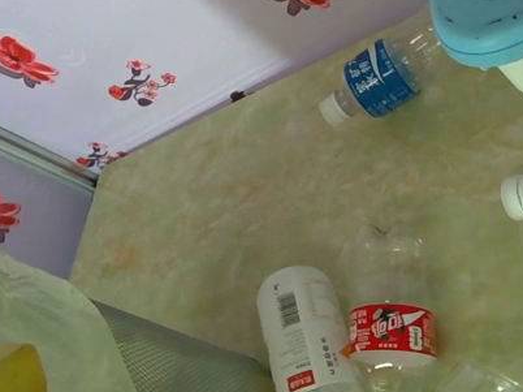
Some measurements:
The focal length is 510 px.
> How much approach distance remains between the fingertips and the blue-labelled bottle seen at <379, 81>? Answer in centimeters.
approximately 38.3 cm
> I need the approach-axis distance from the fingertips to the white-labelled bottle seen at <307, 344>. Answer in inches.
approximately 8.6 in
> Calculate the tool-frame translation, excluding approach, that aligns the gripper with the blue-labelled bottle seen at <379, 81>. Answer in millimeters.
right 84 mm, down 54 mm
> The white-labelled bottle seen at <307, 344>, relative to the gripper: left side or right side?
right
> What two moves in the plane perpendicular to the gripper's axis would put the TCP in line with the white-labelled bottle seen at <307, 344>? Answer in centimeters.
right 1.5 cm, down 20.9 cm
